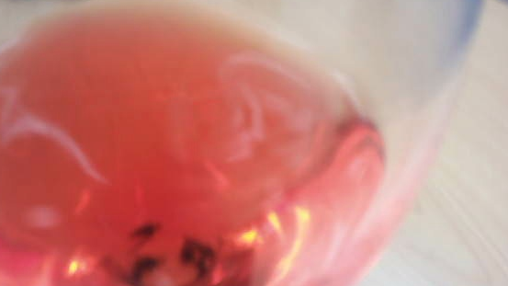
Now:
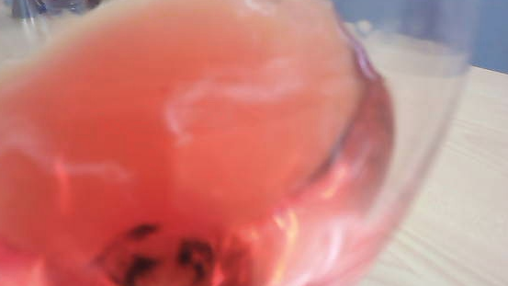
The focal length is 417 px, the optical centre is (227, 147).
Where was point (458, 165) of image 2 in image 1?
out of view
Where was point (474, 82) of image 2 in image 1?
out of view
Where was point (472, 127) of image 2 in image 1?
out of view
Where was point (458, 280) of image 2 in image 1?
out of view
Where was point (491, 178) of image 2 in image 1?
out of view
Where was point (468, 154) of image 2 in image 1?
out of view
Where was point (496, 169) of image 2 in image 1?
out of view
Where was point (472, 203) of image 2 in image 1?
out of view
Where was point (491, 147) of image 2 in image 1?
out of view
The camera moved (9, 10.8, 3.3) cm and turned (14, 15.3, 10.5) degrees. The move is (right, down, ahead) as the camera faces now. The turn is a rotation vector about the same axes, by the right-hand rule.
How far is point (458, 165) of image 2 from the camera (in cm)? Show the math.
Match in image 1: out of view, so can't triangulate
Depth by eye ≈ 32.5 cm
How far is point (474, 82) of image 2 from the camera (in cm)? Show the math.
Match in image 1: out of view, so can't triangulate
Depth by eye ≈ 48.7 cm
